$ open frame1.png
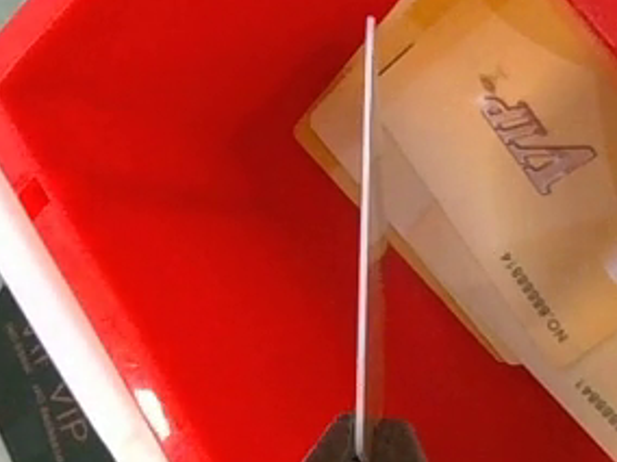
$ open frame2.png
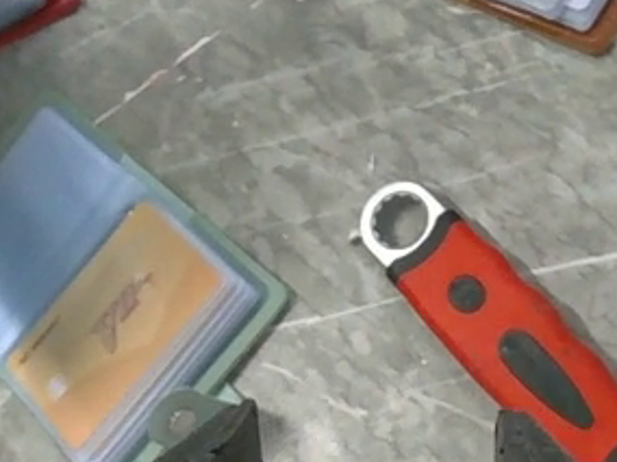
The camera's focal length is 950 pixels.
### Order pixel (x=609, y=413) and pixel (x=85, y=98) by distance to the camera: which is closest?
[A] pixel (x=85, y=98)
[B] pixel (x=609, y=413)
B

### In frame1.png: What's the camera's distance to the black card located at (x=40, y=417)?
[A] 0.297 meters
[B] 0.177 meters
A

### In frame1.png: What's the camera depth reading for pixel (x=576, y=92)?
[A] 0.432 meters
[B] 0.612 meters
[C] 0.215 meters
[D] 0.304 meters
C

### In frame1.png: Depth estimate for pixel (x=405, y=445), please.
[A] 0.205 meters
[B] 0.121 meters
B

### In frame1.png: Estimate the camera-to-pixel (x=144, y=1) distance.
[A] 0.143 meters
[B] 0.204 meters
B

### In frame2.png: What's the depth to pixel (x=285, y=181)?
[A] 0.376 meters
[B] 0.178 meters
A

